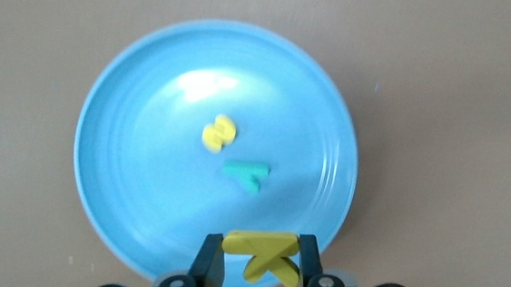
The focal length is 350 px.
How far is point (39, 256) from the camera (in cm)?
27.8
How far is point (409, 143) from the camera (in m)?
0.270
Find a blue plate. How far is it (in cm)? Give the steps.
Pixel: (155, 190)
Endpoints: (74, 167), (351, 120)
Span in pixels = √((351 − 74)² + (167 − 120)²) = 281 px
Physical span ≈ 19.4 cm
Distance from the camera = focal length × physical span ÷ span in pixels = 350 × 19.4 ÷ 281 = 24.2 cm
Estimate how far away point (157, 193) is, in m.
0.264
